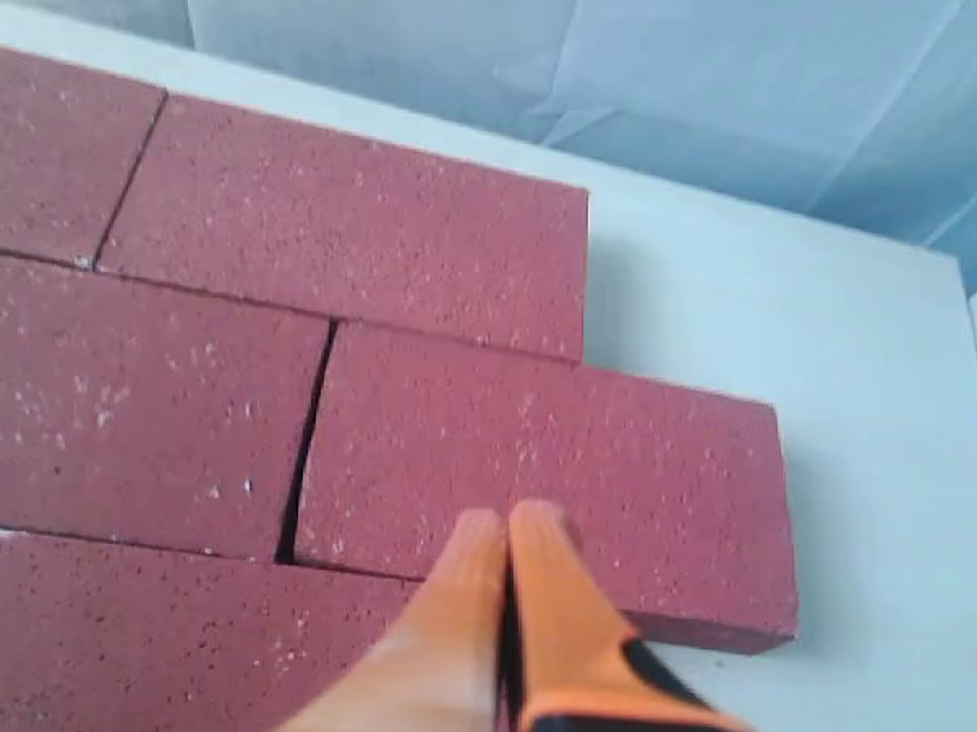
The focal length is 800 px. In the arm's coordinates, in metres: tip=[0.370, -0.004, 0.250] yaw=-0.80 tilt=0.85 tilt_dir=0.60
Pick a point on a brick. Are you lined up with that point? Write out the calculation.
Brick: pixel (253, 206)
Going straight down, the gripper lands at: (390, 694)
Error right in the picture ≈ -0.087 m
Error up in the picture ≈ 0.228 m
Picture right, in the arm's axes = (cos(yaw), sin(yaw)) = (cos(-0.80), sin(-0.80)) = (0.697, -0.717)
Picture up, in the arm's axes = (-sin(yaw), cos(yaw)) = (0.717, 0.697)
Move = error right * picture right + error up * picture up = -0.087 * (0.697, -0.717) + 0.228 * (0.717, 0.697) = (0.103, 0.221) m
Goal = tip + move = (0.370, -0.004) + (0.103, 0.221) = (0.473, 0.217) m
Distance to move = sqrt(0.103^2 + 0.221^2) = 0.244 m
Lined up (within 0.02 m)? 0.244 >= 0.02, so no
